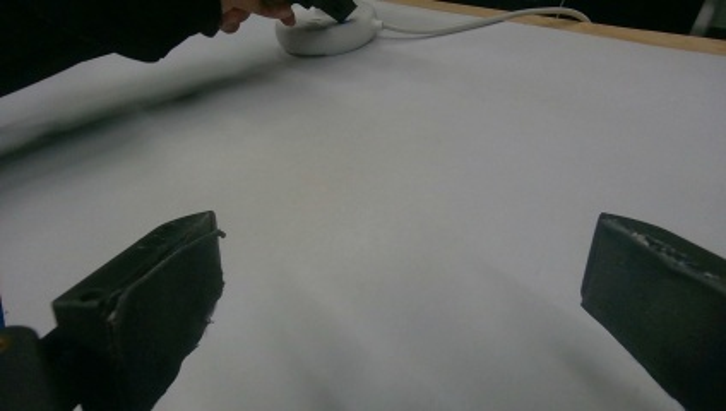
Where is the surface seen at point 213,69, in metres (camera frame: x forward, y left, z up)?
(0.411, 0.165, 0.151)

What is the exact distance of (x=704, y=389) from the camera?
0.208 ft

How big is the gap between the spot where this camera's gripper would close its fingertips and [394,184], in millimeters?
123

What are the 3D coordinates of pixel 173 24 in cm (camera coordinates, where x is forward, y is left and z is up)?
(30.4, 15.5, 14.8)

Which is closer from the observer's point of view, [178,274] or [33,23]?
[178,274]

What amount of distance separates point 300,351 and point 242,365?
0.98 inches

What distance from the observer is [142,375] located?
0.203ft

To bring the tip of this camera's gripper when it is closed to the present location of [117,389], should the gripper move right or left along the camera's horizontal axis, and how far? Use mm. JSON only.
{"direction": "left", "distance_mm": 47}

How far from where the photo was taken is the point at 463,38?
0.403m

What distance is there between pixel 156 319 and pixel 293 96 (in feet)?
0.986

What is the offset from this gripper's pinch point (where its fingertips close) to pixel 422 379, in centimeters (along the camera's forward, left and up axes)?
(3.1, -1.4, -6.1)

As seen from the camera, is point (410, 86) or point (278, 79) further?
point (278, 79)

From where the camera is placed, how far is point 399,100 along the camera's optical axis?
0.314 m

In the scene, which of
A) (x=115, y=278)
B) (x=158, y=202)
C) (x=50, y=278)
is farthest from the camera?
(x=158, y=202)

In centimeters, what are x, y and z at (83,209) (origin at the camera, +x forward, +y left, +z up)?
(24.8, 18.7, -0.3)

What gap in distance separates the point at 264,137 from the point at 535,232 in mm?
204

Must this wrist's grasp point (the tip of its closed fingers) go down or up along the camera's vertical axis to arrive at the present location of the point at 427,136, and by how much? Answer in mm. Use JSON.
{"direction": "up", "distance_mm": 56}

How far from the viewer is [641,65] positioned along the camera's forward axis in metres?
0.314

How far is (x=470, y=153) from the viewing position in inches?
9.77

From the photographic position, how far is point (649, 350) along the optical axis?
0.237ft

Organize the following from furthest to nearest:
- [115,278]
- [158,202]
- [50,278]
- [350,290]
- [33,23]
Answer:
[33,23], [158,202], [50,278], [350,290], [115,278]

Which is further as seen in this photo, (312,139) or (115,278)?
(312,139)

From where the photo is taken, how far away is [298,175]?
0.820 ft

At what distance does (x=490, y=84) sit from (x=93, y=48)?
33.3cm

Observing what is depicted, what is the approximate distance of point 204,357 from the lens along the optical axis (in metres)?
0.159

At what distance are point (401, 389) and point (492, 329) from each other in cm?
4.6

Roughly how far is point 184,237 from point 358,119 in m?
0.236
